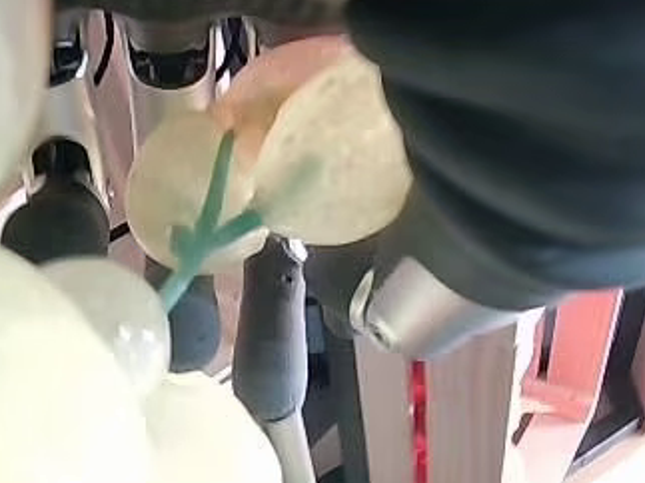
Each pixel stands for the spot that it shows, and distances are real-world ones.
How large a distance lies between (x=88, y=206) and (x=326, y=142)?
2.33 inches

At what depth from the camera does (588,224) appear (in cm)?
6.7

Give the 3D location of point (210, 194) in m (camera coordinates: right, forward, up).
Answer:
(-0.018, 0.103, 0.007)

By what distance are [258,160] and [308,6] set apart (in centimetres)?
3.2

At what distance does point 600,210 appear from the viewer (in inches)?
2.57

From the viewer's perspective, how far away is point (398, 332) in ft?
0.320

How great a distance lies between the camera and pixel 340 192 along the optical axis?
9.4 cm

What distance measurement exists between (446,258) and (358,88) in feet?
0.082

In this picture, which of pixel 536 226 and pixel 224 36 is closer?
pixel 536 226

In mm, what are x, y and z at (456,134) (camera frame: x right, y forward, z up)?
(12, 66, 10)

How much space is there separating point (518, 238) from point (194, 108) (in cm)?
7.0

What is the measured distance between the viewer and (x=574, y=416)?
89.2 centimetres

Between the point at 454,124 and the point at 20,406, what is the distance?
49mm

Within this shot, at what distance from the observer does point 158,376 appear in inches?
3.13

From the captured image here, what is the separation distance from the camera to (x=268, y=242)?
137 mm

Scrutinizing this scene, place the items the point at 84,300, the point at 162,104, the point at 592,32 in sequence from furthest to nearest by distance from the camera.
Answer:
the point at 162,104, the point at 84,300, the point at 592,32

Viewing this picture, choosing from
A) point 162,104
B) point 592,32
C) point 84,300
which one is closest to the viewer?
point 592,32

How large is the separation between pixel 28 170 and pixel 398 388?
16.69 inches

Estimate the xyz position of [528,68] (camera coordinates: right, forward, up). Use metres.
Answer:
(0.016, 0.057, 0.013)

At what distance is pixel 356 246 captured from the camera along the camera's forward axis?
3.95 inches

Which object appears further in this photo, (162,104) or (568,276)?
(162,104)

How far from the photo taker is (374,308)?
0.322ft

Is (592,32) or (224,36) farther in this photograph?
(224,36)
